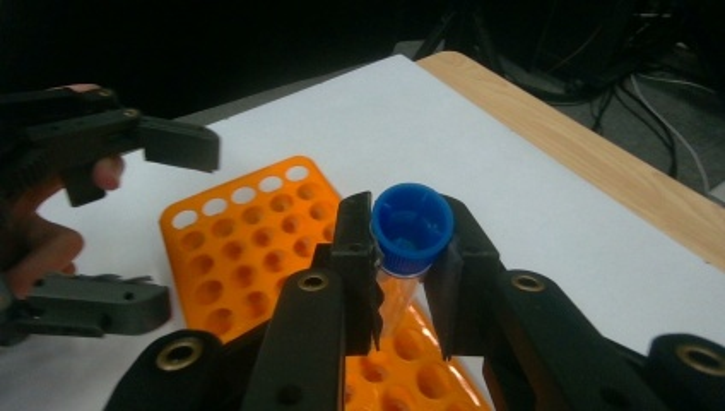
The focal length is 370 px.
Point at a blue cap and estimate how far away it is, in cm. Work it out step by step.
Location: (411, 209)
Edges: (412, 184), (412, 274)
Size in the image = 274 - 184 = 90 px
Real size ~ 2.1 cm
Depth = focal length * real size / size in the image = 370 * 2.1 / 90 = 8.6 cm
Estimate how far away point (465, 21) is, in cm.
137.3
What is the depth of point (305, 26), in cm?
114.8
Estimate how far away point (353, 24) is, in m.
1.26
